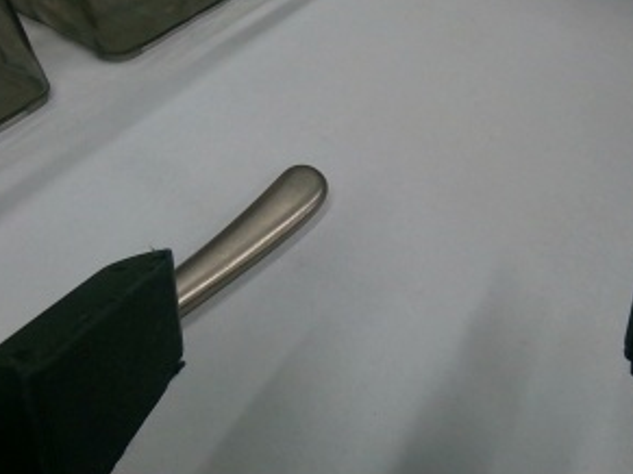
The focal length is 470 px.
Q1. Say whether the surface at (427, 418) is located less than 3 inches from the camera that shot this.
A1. Nope

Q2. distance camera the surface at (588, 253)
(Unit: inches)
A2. 6.2 inches

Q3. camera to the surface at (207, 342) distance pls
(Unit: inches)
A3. 5.3 inches

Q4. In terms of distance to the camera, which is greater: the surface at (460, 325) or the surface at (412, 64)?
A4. The surface at (412, 64)

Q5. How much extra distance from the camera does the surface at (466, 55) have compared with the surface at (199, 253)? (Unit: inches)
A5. 3.0 inches

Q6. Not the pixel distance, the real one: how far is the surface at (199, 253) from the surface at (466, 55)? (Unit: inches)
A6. 6.4 inches

